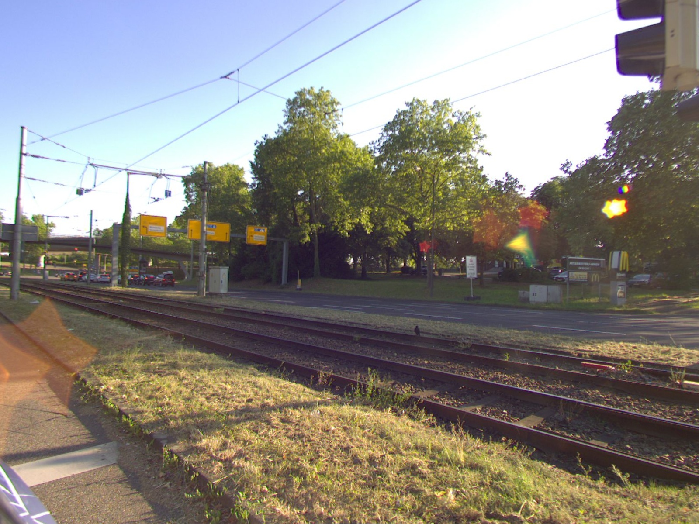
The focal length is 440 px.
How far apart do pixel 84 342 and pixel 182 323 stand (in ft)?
19.9

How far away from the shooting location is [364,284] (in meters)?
46.4

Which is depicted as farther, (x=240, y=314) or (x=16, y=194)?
(x=16, y=194)

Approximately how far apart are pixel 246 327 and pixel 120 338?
14.6 feet

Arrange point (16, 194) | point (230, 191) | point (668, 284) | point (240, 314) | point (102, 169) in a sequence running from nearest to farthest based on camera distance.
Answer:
point (240, 314) → point (16, 194) → point (102, 169) → point (668, 284) → point (230, 191)

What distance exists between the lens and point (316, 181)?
44347mm

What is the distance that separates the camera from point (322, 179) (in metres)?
46.3

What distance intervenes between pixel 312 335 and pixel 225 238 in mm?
37010

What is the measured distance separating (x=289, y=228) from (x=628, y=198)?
37944 mm

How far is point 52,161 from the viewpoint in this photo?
71.0 feet

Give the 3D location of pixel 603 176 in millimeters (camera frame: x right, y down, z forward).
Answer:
(20504, -6696, 35090)

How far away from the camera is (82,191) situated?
73.1 ft

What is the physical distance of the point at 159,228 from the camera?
42.5m

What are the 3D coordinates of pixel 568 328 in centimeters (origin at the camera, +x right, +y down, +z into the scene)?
(751, 222, 1497)

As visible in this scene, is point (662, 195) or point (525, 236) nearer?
point (662, 195)

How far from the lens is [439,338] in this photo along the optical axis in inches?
457

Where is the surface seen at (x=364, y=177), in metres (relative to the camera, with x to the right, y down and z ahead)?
(1.25, -6.93, 36.79)

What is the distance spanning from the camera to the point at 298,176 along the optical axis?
47.5 metres

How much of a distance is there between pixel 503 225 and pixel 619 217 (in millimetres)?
13954

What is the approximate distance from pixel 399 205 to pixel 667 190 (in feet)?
65.6

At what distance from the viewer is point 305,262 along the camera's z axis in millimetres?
54115

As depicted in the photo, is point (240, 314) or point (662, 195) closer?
point (240, 314)

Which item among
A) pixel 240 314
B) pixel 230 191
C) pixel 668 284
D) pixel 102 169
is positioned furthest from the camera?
pixel 230 191
